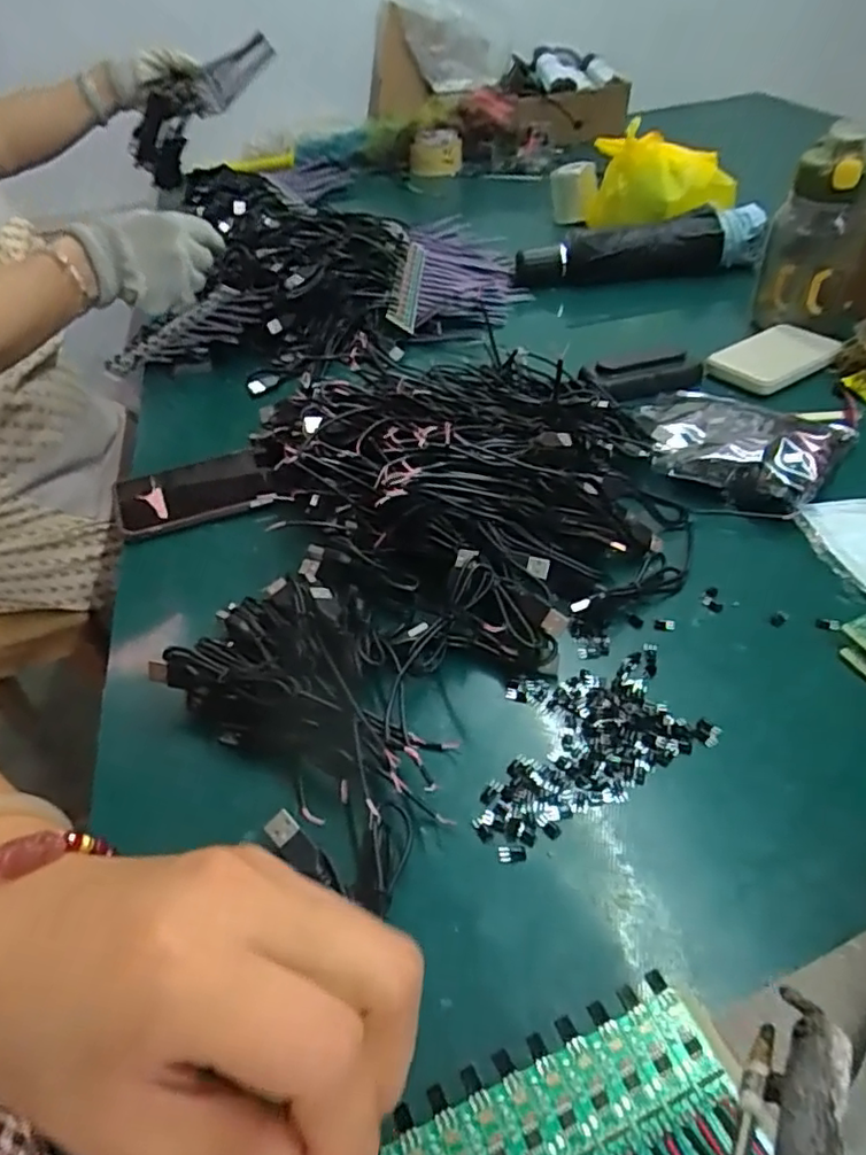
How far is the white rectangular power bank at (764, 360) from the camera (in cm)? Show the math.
Edge pixels: (704, 371), (842, 345)
Real size ≈ 12.6 cm
Size in the image = sqrt((842 - 704)^2 + (371 - 345)^2) = 140 px
Focal length ≈ 690 px
Depth = focal length * real size / size in the image = 690 * 12.6 / 140 = 62.1 cm
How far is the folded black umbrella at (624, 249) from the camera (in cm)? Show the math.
Edge pixels: (514, 275), (766, 230)
Real size ≈ 29.1 cm
Size in the image = sqrt((766 - 514)^2 + (275 - 230)^2) = 256 px
Depth = focal length * real size / size in the image = 690 * 29.1 / 256 = 78.4 cm
